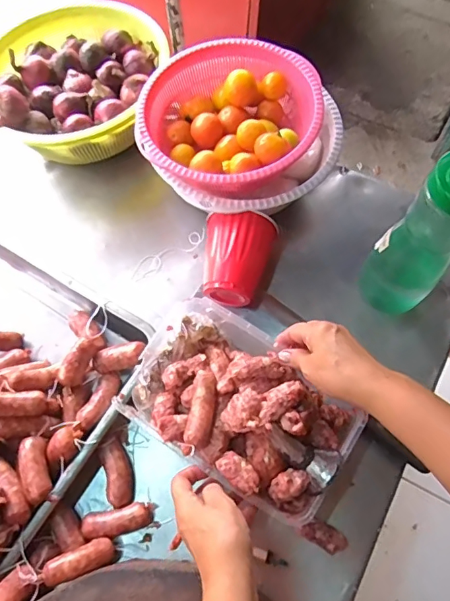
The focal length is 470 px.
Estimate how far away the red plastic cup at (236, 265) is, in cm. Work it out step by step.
Endpoints: (241, 212), (241, 307)
True size ≈ 12.8 cm
Size in pixels = 307 - 212 = 95 px
Depth = focal length × true size / size in pixels = 470 × 12.8 / 95 = 63.3 cm
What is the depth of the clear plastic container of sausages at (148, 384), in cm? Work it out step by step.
Endpoints: (149, 342), (335, 474)
True size ≈ 25.5 cm
Size in pixels = √((335 - 149)² + (474 - 342)²) = 228 px
Depth = focal length × true size / size in pixels = 470 × 25.5 / 228 = 52.6 cm
